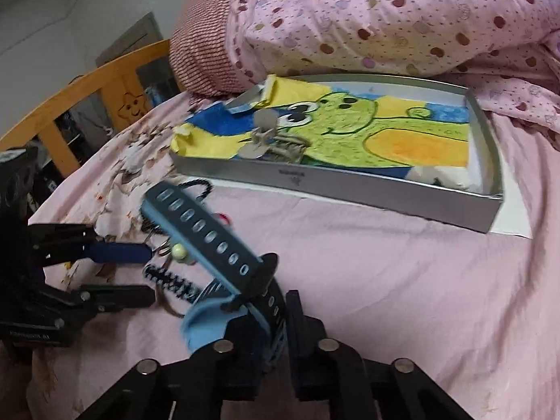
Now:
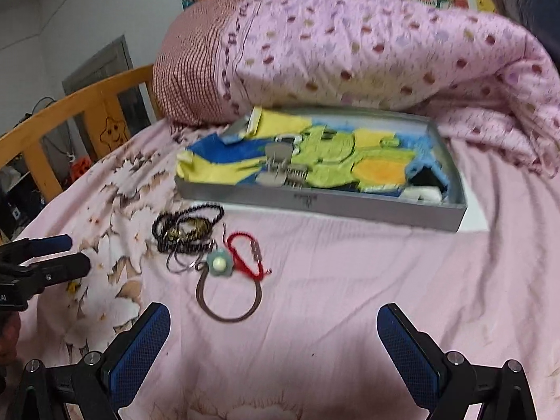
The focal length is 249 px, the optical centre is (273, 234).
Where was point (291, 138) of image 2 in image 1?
[305, 107]
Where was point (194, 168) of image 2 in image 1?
[192, 141]
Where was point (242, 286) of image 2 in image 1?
[202, 277]
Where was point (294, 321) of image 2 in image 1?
hidden
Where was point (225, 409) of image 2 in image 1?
hidden
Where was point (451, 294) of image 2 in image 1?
[461, 328]
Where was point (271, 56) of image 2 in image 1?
[280, 19]
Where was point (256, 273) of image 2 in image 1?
hidden
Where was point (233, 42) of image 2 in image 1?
[244, 8]
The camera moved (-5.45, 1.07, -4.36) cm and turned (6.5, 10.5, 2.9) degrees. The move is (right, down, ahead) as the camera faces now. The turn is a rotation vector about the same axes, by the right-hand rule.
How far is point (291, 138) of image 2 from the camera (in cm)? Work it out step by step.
In image 1: (305, 107)
Lens distortion: too large to triangulate
Depth ≈ 40.0 cm
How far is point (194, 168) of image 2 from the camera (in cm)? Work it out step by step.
In image 1: (192, 141)
Lens distortion: too large to triangulate
Depth ≈ 33.6 cm
